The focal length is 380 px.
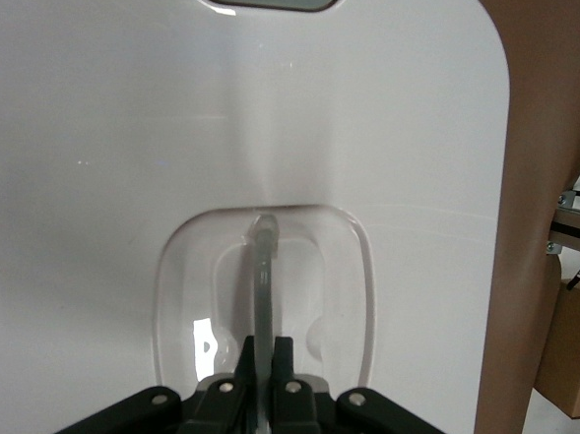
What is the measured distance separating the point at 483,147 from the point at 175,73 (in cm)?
13.5

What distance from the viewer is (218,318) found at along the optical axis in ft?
0.541

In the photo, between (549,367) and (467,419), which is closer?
(467,419)

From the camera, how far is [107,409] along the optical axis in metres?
0.105

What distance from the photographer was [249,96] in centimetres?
15.0

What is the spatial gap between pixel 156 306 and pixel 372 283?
98 millimetres

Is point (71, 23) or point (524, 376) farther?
point (524, 376)

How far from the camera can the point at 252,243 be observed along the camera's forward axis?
0.162m

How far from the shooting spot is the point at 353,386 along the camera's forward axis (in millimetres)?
185

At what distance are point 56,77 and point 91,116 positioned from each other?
0.018 meters

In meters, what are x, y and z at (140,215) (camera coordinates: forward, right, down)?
(0.153, -0.060, -0.001)

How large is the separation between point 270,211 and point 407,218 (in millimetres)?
64

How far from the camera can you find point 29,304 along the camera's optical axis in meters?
0.156

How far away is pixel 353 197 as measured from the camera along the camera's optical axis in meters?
0.169

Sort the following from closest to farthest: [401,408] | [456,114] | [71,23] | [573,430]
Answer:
1. [401,408]
2. [71,23]
3. [456,114]
4. [573,430]

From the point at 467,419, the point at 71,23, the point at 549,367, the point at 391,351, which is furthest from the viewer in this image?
the point at 549,367

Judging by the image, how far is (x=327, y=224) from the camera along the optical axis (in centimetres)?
17.0

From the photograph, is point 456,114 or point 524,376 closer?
point 456,114

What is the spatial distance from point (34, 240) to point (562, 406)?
624mm

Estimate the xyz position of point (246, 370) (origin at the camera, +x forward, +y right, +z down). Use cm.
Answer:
(13.1, -1.5, 5.4)

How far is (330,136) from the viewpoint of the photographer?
0.160m

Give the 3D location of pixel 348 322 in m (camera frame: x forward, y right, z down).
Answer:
(0.179, 0.028, 0.050)

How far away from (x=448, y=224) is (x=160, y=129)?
0.134 m
